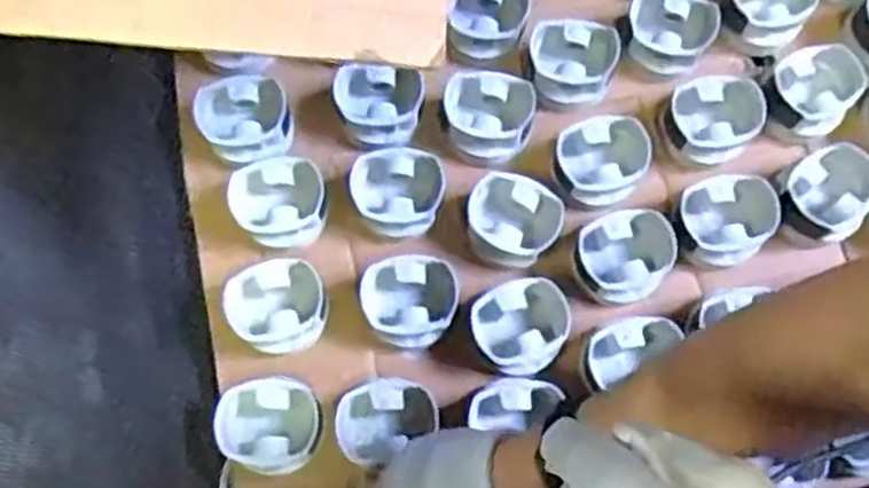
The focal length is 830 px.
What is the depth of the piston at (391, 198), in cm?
70.5
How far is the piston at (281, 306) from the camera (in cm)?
67.8
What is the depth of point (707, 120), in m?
0.693
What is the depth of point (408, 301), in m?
0.650
